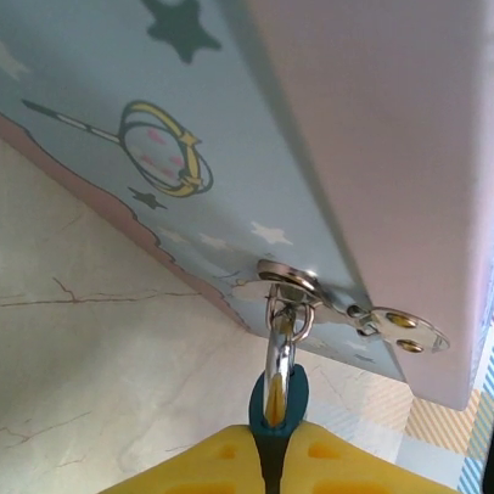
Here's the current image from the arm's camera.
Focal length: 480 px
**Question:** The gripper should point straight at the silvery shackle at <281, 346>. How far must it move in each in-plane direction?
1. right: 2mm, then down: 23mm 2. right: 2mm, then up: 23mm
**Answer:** 2

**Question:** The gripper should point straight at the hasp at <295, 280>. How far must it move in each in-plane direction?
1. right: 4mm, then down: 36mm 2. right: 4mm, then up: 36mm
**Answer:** 2

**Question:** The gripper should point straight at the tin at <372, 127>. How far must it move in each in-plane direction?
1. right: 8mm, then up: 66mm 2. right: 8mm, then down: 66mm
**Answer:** 1

